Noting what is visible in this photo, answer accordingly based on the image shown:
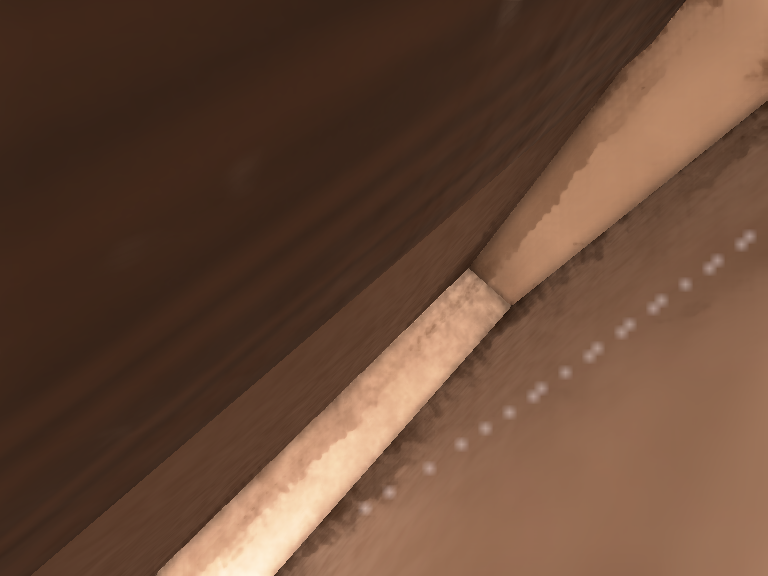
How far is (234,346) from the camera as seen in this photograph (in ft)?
0.749

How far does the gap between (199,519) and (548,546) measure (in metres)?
0.918

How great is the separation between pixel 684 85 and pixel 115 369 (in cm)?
96.7

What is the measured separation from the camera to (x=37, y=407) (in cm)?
13.3

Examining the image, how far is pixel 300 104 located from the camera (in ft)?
0.405

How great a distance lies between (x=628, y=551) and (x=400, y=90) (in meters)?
0.228

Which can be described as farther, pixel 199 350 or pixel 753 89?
pixel 753 89

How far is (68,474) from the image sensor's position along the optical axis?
0.187 m

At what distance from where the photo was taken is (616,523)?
184 mm

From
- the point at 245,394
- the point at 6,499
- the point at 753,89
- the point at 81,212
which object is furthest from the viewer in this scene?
the point at 753,89

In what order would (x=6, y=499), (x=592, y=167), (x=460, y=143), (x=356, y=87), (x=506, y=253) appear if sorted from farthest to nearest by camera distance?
(x=506, y=253) → (x=592, y=167) → (x=460, y=143) → (x=6, y=499) → (x=356, y=87)

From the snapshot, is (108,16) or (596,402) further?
(596,402)

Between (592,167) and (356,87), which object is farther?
(592,167)

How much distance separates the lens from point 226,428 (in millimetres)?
443

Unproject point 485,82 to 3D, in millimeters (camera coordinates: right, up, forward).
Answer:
(62, 125, 226)

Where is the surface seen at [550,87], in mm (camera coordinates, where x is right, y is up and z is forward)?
(157, 189, 351)

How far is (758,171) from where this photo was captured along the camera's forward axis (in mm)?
406

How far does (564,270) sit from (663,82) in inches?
18.87

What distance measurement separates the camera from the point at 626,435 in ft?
0.763

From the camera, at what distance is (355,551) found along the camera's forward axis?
53.5 cm

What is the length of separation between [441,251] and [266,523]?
3.095ft

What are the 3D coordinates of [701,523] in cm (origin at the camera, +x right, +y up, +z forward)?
(12.7, -9.4, 14.9)
